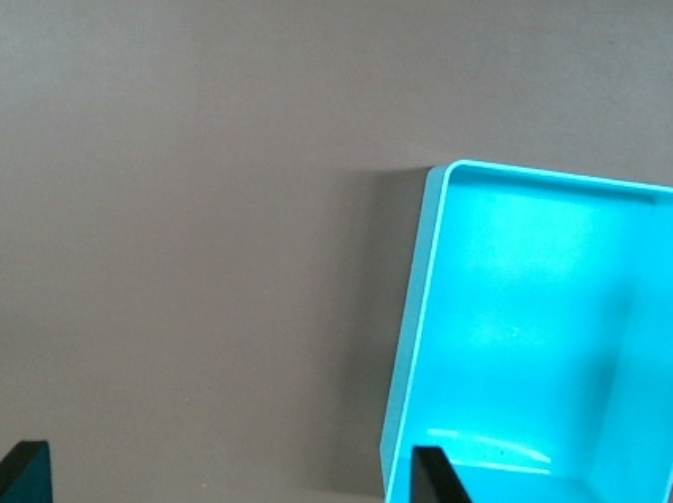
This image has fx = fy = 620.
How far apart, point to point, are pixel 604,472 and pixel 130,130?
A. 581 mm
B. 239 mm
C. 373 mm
A
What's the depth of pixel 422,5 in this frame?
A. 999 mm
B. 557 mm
B
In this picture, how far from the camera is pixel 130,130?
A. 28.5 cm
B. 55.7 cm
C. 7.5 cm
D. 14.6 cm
B
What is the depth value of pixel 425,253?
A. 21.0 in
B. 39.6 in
A
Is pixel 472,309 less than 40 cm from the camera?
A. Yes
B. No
B
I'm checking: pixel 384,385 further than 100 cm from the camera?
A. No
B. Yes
A
